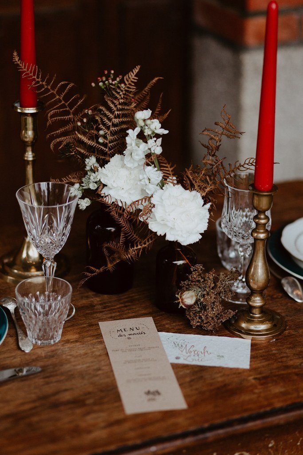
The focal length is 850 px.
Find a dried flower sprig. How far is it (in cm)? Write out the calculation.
Position in the image: (206, 297)
Opposite edges: (201, 326), (212, 269)
Apparent span = √((212 - 201)² + (326 - 269)²) = 58 px
Physical span ≈ 7.7 cm
Distance from the camera = focal length · physical span / apparent span = 850 · 7.7 / 58 = 112.8 cm
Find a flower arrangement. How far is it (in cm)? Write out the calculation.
Position in the image: (133, 163)
Opposite edges: (15, 52), (202, 232)
Apparent span = √((202 - 15)² + (232 - 52)²) = 260 px
Physical span ≈ 34.4 cm
Distance from the camera = focal length · physical span / apparent span = 850 · 34.4 / 260 = 112.5 cm
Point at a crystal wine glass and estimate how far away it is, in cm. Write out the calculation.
Position in the image: (240, 225)
Opposite edges: (239, 173), (242, 303)
Apparent span = √((242 - 239)² + (303 - 173)²) = 130 px
Physical span ≈ 17.9 cm
Distance from the camera = focal length · physical span / apparent span = 850 · 17.9 / 130 = 117.0 cm
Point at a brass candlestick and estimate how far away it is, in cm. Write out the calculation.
Position in the image: (258, 281)
Opposite edges: (256, 339), (262, 191)
Apparent span = √((262 - 256)² + (339 - 191)²) = 148 px
Physical span ≈ 19.3 cm
Distance from the camera = focal length · physical span / apparent span = 850 · 19.3 / 148 = 110.8 cm
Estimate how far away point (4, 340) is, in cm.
110.9
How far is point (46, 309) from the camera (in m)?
1.084
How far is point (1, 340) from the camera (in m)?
1.079
